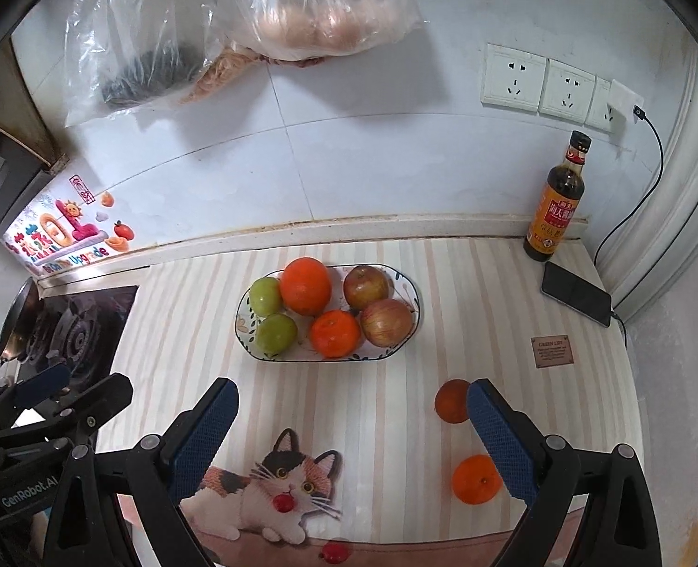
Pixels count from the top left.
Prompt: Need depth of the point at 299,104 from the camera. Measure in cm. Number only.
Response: 32.2

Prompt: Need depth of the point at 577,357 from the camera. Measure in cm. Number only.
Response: 33.6

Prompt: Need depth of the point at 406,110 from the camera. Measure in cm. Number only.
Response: 32.6

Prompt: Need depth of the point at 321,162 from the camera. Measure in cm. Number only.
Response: 40.4

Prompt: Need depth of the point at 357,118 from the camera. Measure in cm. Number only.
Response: 34.0

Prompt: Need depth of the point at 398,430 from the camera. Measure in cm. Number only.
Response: 33.0

